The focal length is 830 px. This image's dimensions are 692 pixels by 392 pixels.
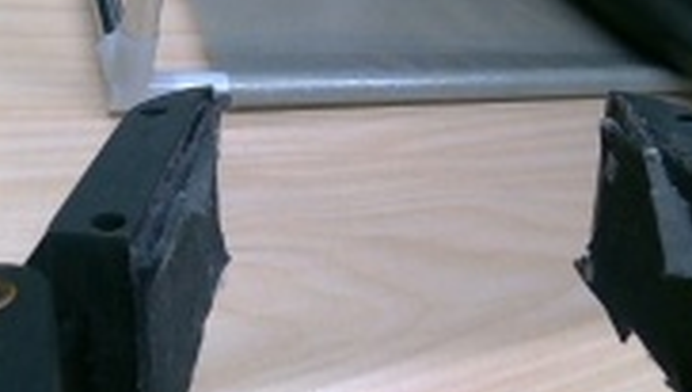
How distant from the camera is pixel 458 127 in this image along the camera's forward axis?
282mm

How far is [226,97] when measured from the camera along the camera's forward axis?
25.0 centimetres

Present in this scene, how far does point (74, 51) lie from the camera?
0.257 meters

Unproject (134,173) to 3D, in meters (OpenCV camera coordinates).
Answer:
(-0.021, -0.002, 0.082)

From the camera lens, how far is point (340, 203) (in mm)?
242

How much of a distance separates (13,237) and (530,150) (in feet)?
0.550

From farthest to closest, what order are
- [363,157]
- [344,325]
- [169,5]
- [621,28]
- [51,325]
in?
1. [621,28]
2. [169,5]
3. [363,157]
4. [344,325]
5. [51,325]

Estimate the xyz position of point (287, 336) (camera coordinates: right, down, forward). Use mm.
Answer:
(-15, 34, 207)

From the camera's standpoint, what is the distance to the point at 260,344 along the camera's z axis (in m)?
0.203

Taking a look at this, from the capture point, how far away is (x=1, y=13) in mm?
260

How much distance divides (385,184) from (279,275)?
52 mm

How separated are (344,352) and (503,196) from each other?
0.279ft

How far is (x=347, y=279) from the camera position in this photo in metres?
0.224

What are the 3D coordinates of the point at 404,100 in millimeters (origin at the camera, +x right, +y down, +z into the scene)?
(20, -33, 284)

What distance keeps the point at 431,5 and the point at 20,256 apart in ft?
0.621

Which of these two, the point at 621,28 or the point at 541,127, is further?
the point at 621,28

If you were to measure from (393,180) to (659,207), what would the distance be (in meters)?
0.170

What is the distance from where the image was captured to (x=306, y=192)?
0.793 feet

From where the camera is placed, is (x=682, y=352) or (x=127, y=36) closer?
(x=682, y=352)

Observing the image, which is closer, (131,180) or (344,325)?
(131,180)

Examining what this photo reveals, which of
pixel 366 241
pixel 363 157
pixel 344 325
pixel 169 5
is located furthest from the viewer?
pixel 169 5

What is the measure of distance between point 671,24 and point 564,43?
0.041m

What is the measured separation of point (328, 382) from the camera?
0.201 m
